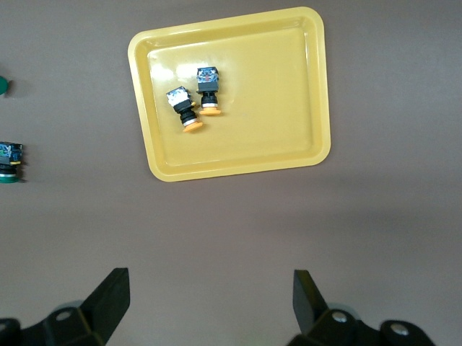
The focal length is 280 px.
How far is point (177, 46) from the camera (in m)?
0.499
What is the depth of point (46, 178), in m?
0.565
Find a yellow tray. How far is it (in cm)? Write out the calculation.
Position in the image: (267, 54)
Edges: (137, 107), (326, 83)
Span in the image = √((326 - 137)² + (107 - 83)²) = 191 px
True span ≈ 33.3 cm
Depth = focal length × true span / span in the image = 280 × 33.3 / 191 = 48.8 cm
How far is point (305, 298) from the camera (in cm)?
12.2
